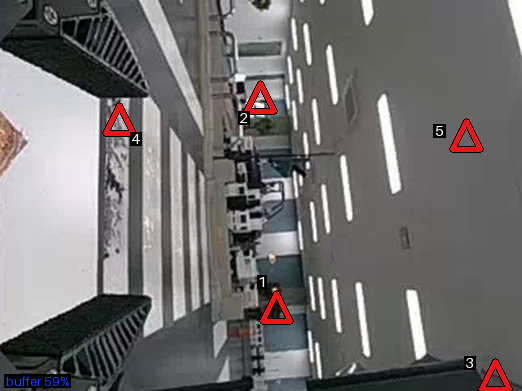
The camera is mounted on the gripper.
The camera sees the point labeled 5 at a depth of 2.75 m.
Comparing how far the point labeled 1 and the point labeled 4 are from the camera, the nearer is the point labeled 4.
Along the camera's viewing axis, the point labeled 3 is 2.57 m out.
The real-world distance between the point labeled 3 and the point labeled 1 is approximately 10.74 m.
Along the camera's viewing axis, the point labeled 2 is 12.54 m out.
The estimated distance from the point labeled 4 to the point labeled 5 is 2.72 m.
